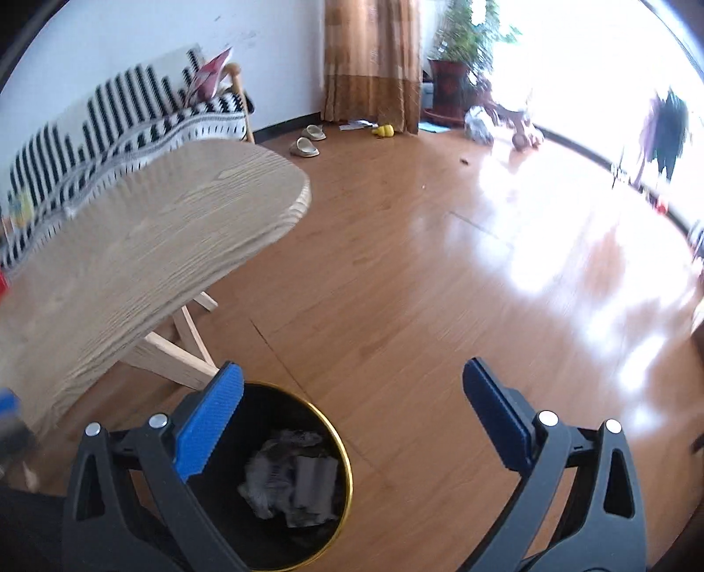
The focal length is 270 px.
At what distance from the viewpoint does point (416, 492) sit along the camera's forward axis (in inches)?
15.92

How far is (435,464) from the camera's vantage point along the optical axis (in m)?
0.44

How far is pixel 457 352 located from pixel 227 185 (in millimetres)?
591

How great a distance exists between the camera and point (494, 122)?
172.5 cm

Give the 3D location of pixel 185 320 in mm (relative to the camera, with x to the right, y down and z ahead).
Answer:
(-281, 55, 383)

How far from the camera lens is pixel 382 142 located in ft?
5.15

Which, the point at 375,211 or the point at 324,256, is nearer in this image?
the point at 324,256

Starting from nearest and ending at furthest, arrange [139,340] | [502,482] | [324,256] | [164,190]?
[139,340] < [164,190] < [502,482] < [324,256]

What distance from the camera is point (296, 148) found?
149.3cm

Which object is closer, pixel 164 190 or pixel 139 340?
pixel 139 340

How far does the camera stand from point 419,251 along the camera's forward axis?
2.789 feet

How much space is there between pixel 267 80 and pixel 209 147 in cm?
173.9

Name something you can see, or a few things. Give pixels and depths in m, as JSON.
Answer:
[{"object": "counter", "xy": [145, 246], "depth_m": 0.203}, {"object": "wood floor", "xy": [418, 286], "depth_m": 0.754}]

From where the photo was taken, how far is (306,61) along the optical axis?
157.2 cm

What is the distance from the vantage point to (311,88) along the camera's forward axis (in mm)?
1769

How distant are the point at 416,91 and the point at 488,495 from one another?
6.818 ft

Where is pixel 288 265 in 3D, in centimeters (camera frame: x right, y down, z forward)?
(-20.3, -6.9, 82.4)

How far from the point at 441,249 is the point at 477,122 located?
4.957 ft
